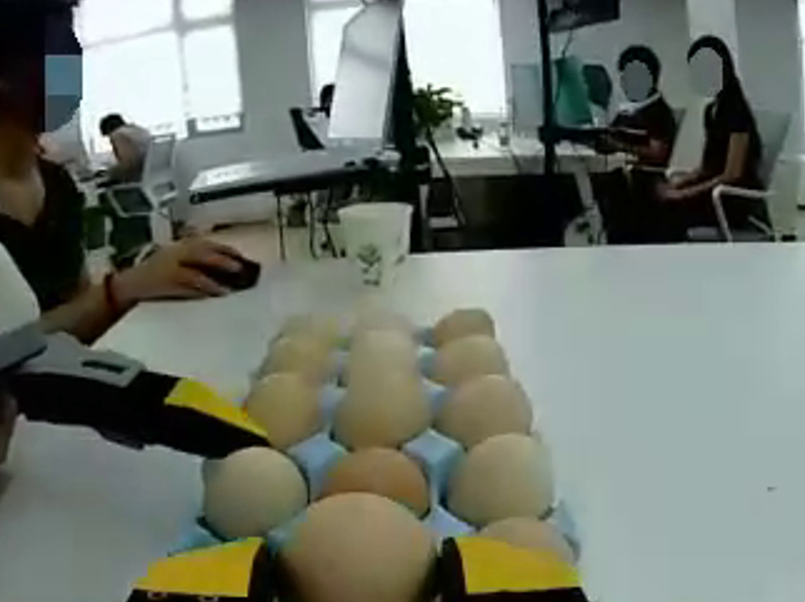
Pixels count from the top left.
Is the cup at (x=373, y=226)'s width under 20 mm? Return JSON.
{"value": false}
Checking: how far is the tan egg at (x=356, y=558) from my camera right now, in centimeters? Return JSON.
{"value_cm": 10.3}
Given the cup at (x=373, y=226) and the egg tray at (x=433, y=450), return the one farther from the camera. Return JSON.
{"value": "cup"}
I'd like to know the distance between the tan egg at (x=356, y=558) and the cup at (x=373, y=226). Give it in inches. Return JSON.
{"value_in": 15.6}
